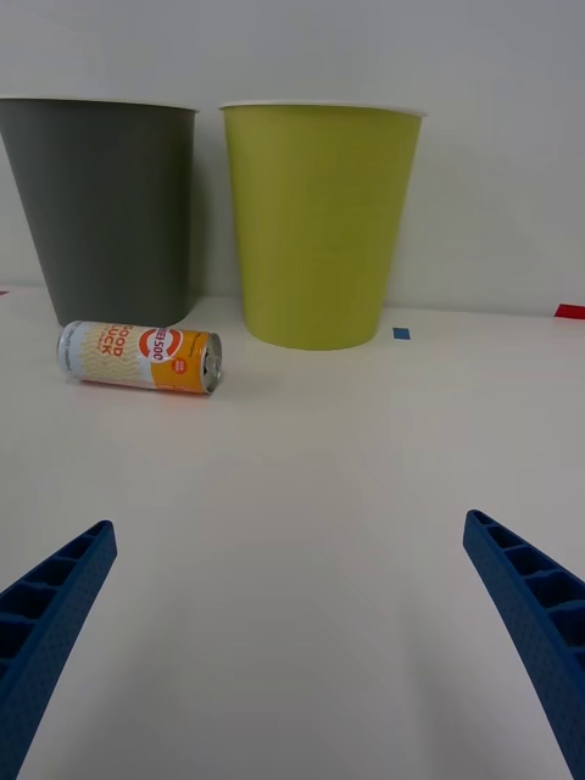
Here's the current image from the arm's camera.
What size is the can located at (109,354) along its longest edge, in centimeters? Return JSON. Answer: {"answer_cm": 14.0}
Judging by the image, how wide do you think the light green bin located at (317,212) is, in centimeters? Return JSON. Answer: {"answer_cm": 16.6}
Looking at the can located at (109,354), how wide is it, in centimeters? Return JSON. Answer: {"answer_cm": 5.2}
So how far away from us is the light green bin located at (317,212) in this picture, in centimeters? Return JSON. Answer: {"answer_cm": 44.5}
